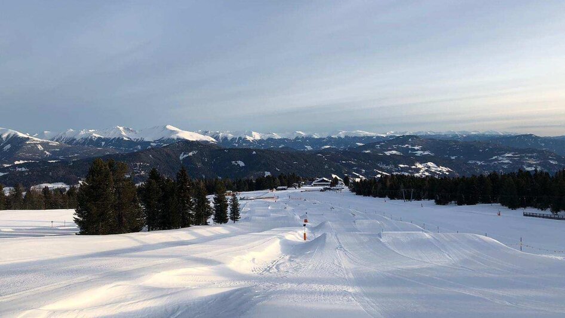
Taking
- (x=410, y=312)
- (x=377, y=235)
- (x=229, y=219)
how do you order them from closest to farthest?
(x=410, y=312) → (x=377, y=235) → (x=229, y=219)

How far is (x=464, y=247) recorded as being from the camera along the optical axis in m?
22.4

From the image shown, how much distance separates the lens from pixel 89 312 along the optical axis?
28.0ft

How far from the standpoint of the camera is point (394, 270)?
55.4 ft

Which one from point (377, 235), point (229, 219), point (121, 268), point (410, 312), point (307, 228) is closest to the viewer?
point (410, 312)

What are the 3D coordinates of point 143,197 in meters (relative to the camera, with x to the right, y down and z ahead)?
(-17.67, 4.88, 41.09)

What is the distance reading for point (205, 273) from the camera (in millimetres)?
14266

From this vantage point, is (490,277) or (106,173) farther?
(106,173)

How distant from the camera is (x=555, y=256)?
23.6 metres

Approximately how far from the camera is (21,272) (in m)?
13.2

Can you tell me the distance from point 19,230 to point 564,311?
51.4 m

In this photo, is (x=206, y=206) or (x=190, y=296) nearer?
(x=190, y=296)

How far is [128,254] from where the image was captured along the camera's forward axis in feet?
59.2

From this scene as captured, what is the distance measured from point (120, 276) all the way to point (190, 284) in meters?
2.52

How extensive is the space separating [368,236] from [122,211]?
28.1m

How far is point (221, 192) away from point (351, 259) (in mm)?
38592

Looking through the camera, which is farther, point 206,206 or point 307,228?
point 206,206

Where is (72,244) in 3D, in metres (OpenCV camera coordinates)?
(-14.51, 5.88, 22.42)

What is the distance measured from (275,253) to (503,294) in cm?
1340

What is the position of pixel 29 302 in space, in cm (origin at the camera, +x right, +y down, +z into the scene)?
(-671, 379, 860)

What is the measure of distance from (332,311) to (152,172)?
123 ft

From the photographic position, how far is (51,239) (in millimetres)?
22891

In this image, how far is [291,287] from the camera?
12945 millimetres
